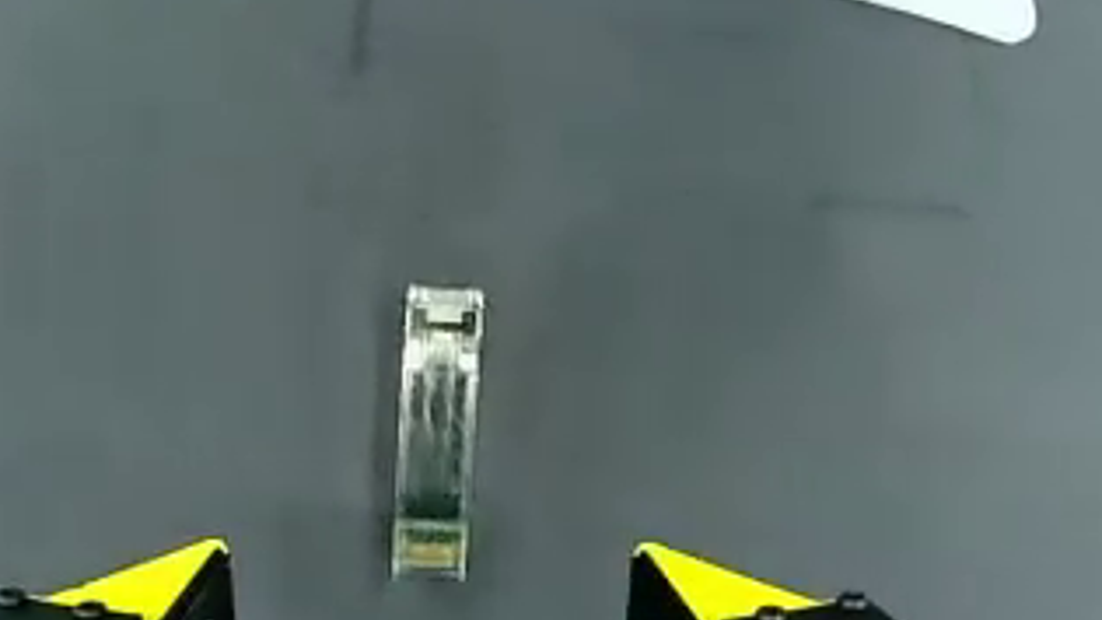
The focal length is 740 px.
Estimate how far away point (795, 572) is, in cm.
14.3
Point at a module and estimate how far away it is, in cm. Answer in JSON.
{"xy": [439, 432], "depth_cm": 14.3}
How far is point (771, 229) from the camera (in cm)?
15.2
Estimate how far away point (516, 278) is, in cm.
14.8
